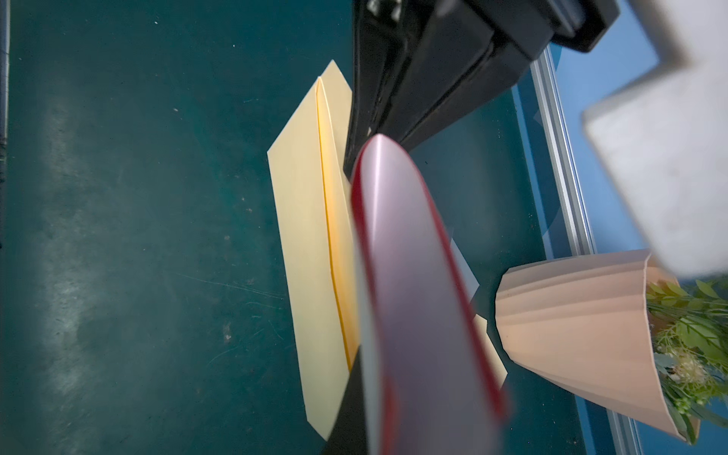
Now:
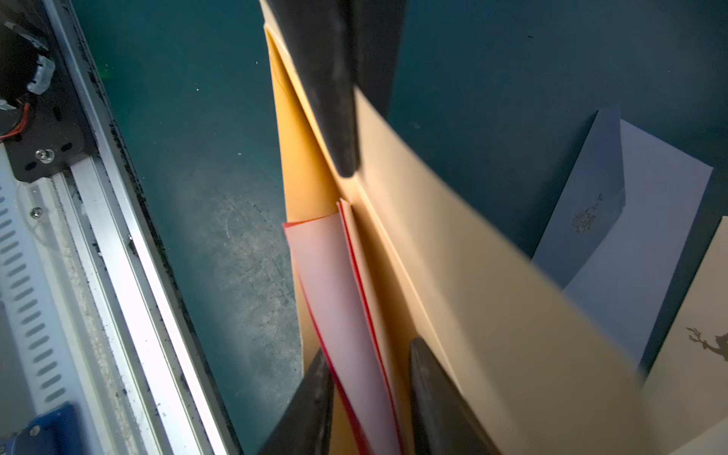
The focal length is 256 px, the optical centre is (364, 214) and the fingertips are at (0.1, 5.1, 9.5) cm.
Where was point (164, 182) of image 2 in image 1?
[39, 77]
